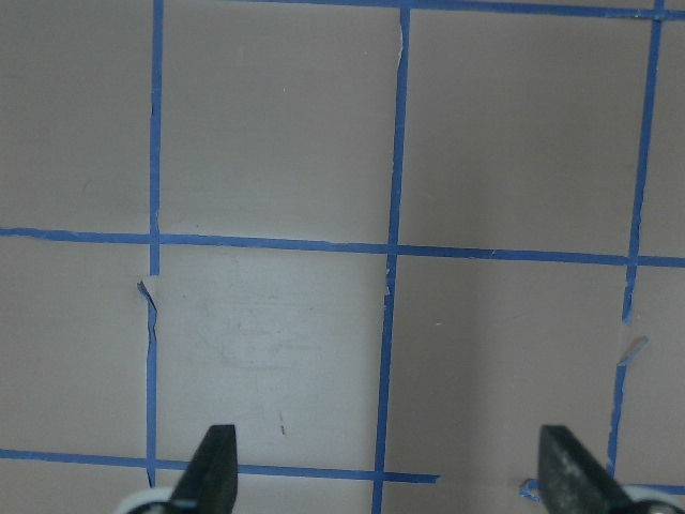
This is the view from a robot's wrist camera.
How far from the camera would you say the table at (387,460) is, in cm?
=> 52.0
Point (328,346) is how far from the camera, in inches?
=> 20.0
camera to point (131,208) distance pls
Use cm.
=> 49.9
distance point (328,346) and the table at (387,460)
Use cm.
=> 13.8
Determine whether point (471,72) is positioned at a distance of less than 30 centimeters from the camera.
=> no
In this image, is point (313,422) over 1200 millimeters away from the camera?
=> no
